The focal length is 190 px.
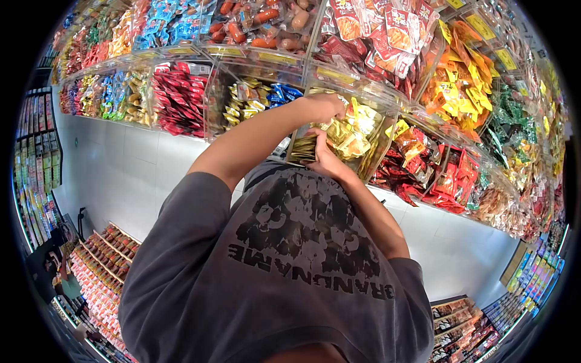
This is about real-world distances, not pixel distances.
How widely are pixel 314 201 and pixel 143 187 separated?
63.49 inches

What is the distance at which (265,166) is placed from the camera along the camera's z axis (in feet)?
1.689

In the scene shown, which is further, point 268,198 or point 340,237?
point 268,198

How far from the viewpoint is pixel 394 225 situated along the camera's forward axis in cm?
36.5

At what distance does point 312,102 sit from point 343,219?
0.792 ft

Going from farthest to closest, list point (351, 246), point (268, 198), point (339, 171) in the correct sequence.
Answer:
point (339, 171) → point (268, 198) → point (351, 246)

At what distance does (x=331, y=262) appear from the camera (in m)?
0.225

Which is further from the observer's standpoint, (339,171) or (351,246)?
(339,171)

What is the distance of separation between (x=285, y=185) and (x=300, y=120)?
0.128 m

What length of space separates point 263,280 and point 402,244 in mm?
325

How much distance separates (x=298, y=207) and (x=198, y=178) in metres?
0.177

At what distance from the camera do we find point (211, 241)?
0.635 ft

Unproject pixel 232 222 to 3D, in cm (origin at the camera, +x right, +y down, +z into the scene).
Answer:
(-8.3, 5.4, 23.2)

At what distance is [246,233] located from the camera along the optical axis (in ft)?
0.706

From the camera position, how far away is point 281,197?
326 mm

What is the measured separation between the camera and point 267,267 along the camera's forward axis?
180 millimetres

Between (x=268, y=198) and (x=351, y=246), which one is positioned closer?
(x=351, y=246)

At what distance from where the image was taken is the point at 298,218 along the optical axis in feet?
0.984

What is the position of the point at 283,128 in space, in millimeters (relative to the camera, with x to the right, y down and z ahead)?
(-19, -92, 313)

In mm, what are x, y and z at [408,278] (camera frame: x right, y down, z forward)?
(207, 174, 254)

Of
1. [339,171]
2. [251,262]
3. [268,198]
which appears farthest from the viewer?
[339,171]

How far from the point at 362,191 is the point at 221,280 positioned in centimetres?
36.2

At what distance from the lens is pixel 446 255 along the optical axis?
1762mm
